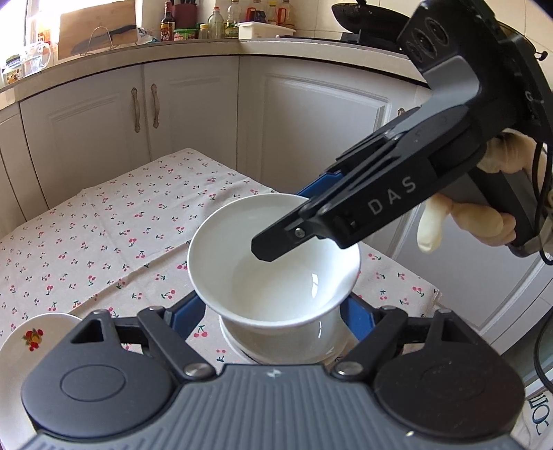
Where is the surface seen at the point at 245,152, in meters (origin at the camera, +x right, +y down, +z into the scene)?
(-0.119, -0.324, 1.011)

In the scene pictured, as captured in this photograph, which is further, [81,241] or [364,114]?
[364,114]

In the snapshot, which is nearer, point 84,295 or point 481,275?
point 84,295

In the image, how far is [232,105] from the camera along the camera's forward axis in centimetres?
89.1

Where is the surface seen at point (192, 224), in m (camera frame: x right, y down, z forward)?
(-0.119, -0.011, 0.363)

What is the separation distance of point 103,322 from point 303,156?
819mm

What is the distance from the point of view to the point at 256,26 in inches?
29.07

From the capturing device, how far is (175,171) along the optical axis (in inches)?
19.30

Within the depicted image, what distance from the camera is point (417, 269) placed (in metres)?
0.70

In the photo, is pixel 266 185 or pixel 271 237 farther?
pixel 266 185

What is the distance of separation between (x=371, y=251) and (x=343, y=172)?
0.600ft

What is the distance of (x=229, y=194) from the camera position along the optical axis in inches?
17.01

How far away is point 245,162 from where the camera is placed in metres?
1.04

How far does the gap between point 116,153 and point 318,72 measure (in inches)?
25.27

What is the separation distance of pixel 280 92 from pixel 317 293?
776 millimetres

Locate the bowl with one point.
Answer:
(273,263)

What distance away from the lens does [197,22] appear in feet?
2.83

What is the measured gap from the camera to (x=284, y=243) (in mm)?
131
